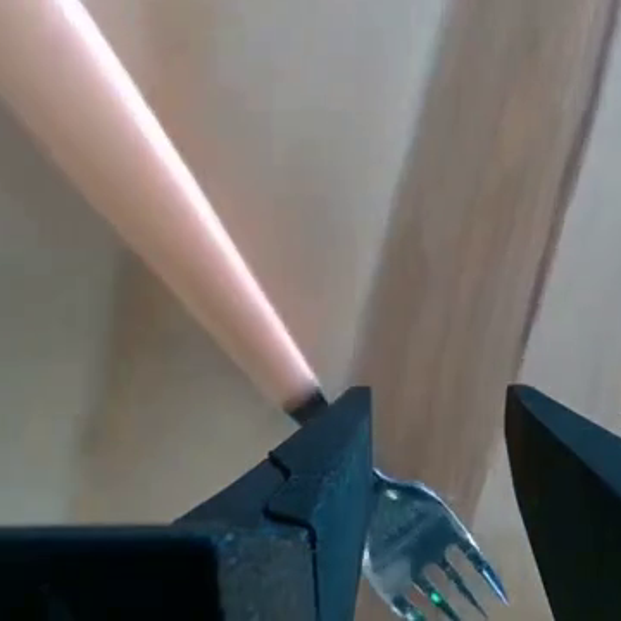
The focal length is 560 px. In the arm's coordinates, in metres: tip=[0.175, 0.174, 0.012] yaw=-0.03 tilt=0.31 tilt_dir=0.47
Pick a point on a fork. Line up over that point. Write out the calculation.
Fork: pixel (263, 345)
Spot straight below the gripper: (406, 366)
Offset right in the picture ≈ -0.033 m
Offset up in the picture ≈ 0.009 m
Picture right, in the arm's axes = (cos(yaw), sin(yaw)) = (cos(-0.03), sin(-0.03)) = (1.000, -0.030)
Picture up, in the arm's axes = (-sin(yaw), cos(yaw)) = (0.030, 1.000)
Move = offset right * picture right + offset up * picture up = -0.033 * (1.000, -0.030) + 0.009 * (0.030, 1.000) = (-0.033, 0.010) m
New position = tip + move = (0.175, 0.174) + (-0.033, 0.010) = (0.142, 0.184) m
Length of the move = sqrt((-0.033)^2 + 0.010^2) = 0.034 m
Already lined up (within 0.02 m)? 0.034 >= 0.02, so no
